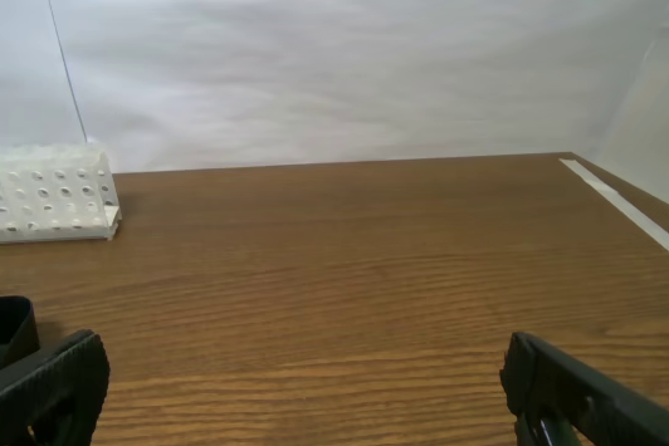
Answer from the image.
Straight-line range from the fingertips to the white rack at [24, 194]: 43.1 centimetres.
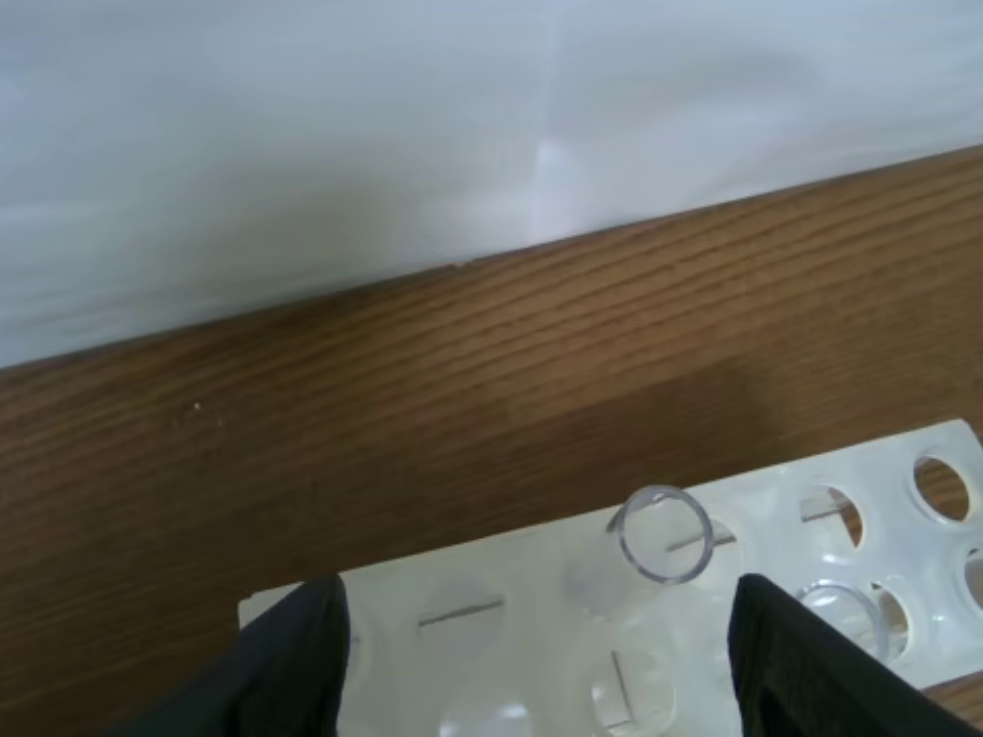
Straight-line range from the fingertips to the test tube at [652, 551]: 5.4 centimetres.
